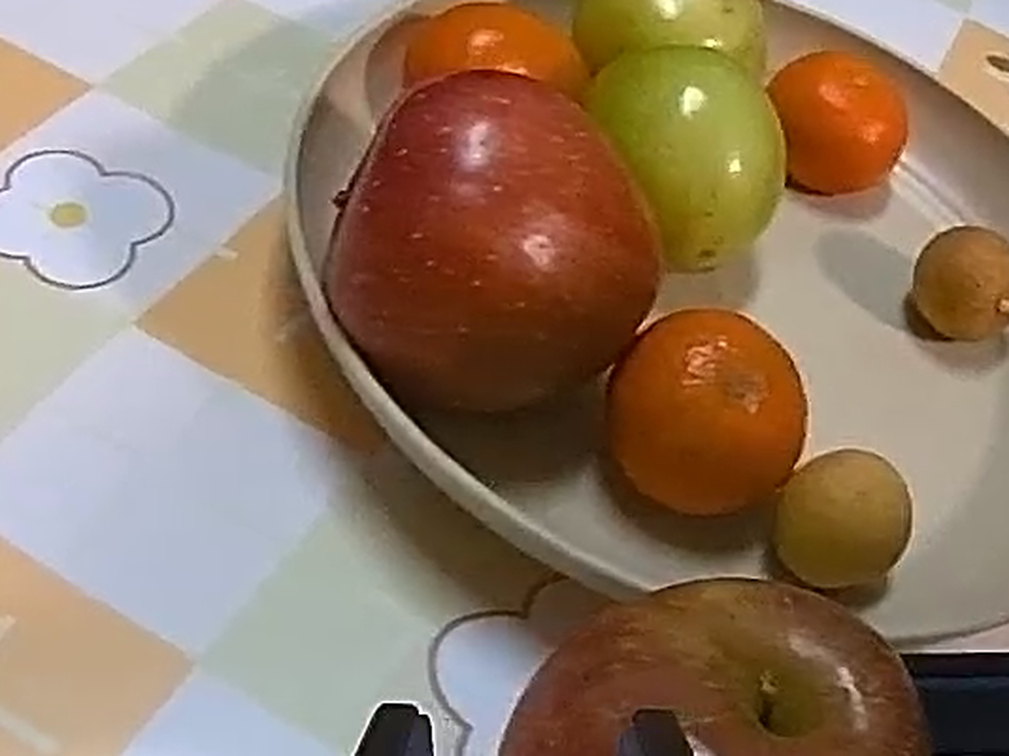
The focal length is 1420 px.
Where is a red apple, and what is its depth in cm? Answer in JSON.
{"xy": [493, 246], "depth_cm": 23.2}
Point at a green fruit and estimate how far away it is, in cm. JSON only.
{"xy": [691, 125], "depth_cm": 28.2}
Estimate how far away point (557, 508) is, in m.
0.26
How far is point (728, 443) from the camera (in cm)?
24.9
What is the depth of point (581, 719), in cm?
17.9
